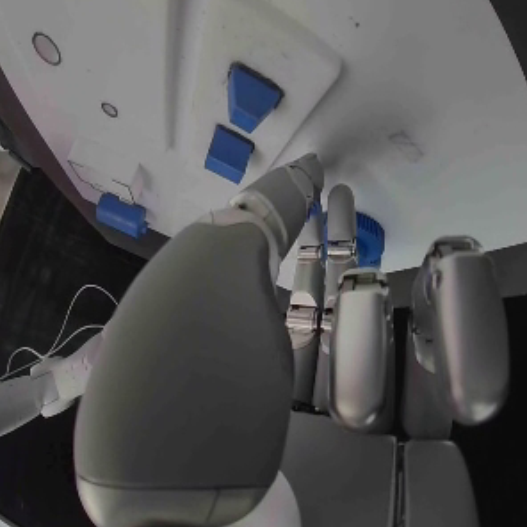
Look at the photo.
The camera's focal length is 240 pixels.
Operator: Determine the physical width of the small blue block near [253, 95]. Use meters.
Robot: 0.017 metres
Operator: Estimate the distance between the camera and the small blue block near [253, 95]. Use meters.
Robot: 0.084 metres
